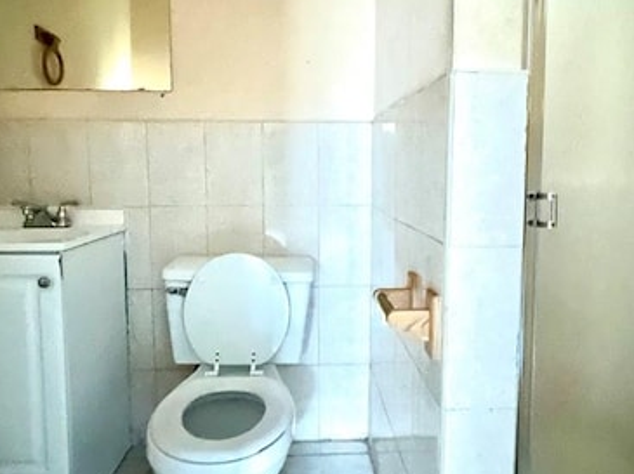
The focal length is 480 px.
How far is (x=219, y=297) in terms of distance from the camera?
1592 millimetres

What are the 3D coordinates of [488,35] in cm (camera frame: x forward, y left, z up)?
(80, -30, 35)

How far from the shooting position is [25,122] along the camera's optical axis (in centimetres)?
172

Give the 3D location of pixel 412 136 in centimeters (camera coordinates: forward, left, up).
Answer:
(112, -23, 24)

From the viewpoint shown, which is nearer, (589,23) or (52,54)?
(589,23)

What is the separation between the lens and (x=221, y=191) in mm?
1770

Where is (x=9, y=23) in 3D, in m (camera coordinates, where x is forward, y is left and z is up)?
(1.68, 1.08, 0.76)

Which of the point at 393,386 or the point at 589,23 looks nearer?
the point at 589,23

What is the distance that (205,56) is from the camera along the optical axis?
1700mm

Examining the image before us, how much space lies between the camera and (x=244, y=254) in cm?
164

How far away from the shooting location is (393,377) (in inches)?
55.3

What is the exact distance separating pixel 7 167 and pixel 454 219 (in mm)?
1642

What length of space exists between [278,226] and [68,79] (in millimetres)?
916

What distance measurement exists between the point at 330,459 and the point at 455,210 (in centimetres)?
129

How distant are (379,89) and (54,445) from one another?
146 cm

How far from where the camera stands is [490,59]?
80 centimetres

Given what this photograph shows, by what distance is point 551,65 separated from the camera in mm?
923

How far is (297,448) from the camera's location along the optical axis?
6.06ft

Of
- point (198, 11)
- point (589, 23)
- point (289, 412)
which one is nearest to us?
point (589, 23)

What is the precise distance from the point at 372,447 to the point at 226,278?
0.83 metres

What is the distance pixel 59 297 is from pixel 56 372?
8.4 inches

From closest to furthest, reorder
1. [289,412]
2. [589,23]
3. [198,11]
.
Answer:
[589,23], [289,412], [198,11]

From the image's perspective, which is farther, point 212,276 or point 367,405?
point 367,405
